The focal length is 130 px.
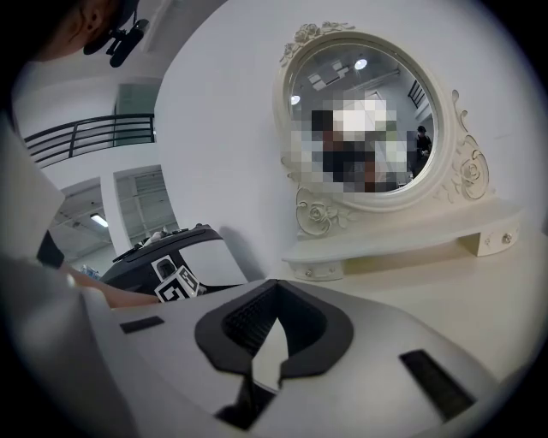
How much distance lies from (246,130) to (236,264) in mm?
663

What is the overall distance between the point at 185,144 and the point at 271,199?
0.974 m

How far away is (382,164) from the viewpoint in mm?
306

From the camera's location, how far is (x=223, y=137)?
60.2cm

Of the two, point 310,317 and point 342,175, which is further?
point 342,175

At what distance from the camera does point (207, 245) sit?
1.753ft

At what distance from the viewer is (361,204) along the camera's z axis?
0.336m

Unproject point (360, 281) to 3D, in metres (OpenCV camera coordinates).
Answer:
(0.222, 0.170, 0.297)

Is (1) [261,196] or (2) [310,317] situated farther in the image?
(1) [261,196]

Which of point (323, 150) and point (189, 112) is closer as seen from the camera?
point (323, 150)

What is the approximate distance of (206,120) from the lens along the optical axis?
2.076ft

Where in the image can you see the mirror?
(369, 119)

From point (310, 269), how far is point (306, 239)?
0.456 ft

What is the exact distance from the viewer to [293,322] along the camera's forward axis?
0.080m

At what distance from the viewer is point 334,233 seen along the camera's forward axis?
41.9cm

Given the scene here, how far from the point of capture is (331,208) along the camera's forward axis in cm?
40.0

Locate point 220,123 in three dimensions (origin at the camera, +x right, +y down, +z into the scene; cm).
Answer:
(-31.0, -51.4, 57.9)

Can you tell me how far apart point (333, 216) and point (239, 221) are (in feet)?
1.734
